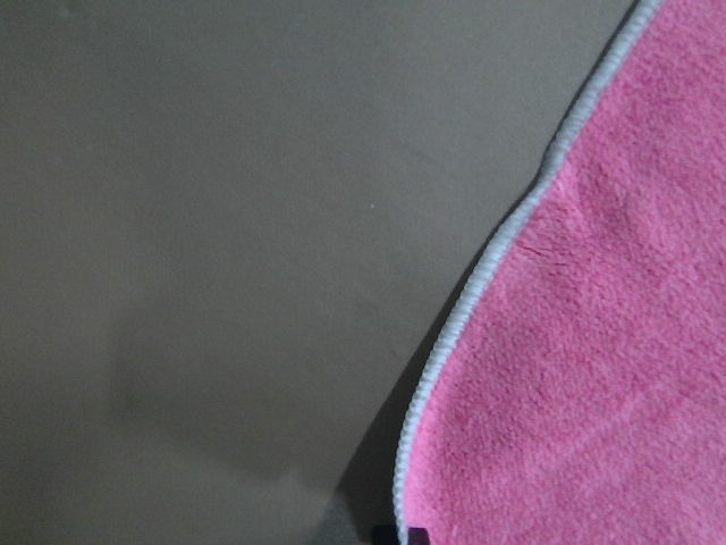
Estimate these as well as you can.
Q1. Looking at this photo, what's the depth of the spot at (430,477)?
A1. 16.3 cm

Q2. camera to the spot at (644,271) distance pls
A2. 16.7 cm

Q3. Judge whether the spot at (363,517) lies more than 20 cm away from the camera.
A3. nope

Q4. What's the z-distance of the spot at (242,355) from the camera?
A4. 16.9 cm

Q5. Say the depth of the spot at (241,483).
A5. 16.9 cm

